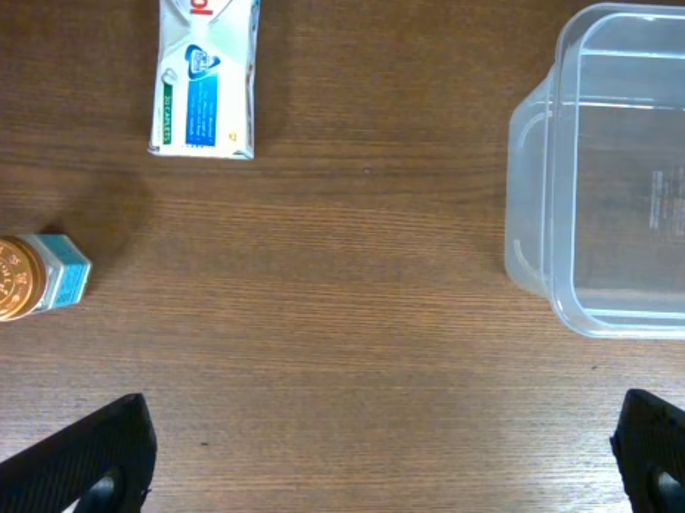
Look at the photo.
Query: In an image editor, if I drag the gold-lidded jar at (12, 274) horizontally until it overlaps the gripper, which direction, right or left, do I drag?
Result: right
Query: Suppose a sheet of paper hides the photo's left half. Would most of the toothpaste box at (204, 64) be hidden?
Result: yes
